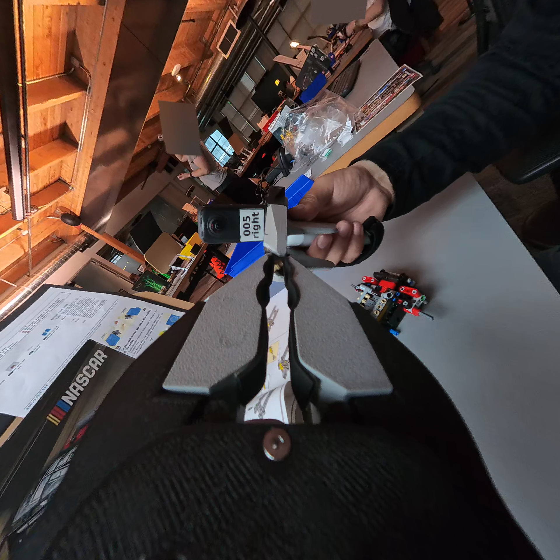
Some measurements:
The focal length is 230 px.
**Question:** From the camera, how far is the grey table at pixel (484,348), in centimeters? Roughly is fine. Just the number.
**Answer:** 21

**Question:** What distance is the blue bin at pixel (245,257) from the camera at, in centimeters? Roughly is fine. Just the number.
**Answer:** 60

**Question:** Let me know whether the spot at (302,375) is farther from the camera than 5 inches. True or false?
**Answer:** false

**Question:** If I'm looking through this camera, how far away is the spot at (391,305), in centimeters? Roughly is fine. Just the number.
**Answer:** 28

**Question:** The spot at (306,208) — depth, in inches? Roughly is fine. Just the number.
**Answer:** 9

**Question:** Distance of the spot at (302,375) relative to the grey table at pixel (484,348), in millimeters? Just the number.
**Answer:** 225

